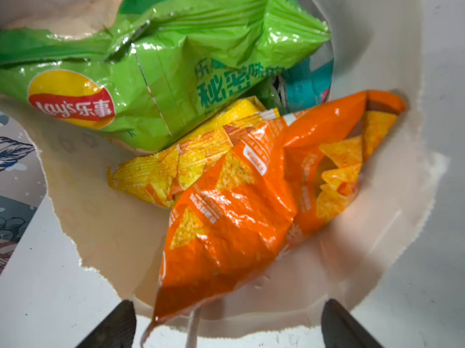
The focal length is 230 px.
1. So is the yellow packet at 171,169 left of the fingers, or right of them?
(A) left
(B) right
A
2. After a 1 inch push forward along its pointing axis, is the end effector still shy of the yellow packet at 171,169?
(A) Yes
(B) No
A
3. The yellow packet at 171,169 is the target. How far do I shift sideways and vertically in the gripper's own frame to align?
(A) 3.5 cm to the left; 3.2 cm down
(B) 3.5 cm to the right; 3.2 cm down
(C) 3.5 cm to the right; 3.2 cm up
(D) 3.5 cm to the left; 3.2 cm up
D
